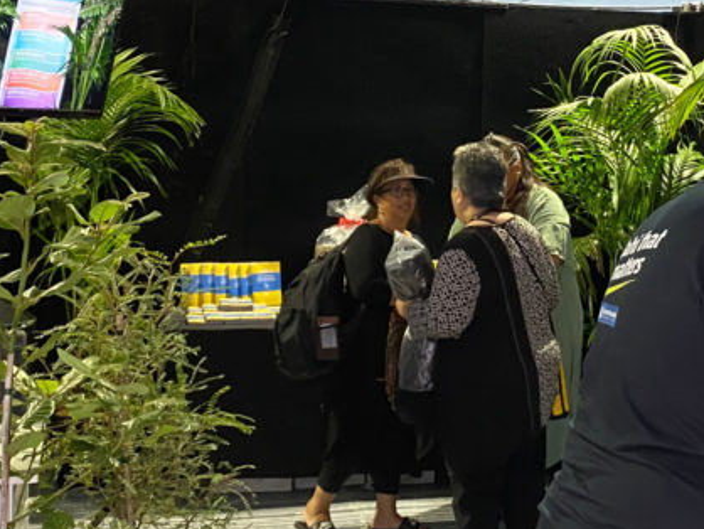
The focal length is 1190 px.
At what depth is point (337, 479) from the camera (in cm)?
509

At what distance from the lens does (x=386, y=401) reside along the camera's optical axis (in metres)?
5.55

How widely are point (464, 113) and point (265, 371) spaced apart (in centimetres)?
176

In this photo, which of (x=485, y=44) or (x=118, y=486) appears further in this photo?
(x=485, y=44)

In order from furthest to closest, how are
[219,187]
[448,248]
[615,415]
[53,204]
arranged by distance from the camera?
[219,187], [53,204], [448,248], [615,415]

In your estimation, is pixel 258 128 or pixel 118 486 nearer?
pixel 118 486

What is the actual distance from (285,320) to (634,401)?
3.39m

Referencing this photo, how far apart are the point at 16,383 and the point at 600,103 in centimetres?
311

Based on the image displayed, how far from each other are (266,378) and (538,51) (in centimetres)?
229

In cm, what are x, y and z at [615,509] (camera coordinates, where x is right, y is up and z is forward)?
(38, -35, 173)

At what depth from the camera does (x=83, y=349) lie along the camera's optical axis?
9.09 ft

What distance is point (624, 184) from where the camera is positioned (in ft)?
15.2

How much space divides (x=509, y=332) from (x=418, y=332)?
331mm

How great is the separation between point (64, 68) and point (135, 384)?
2.31m

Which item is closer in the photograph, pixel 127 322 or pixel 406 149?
pixel 127 322

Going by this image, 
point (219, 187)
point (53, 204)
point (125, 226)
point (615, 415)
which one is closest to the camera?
point (615, 415)

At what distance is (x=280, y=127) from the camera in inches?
243

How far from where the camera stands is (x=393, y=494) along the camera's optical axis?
17.3ft

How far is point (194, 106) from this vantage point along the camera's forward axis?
6.12 m

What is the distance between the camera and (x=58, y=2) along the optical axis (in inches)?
175

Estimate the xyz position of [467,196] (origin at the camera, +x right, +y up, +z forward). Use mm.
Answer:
(397, 235, 4074)

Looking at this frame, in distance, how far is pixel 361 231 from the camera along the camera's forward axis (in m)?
4.91

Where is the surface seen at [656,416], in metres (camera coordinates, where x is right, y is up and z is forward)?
(0.44, -0.22, 1.69)
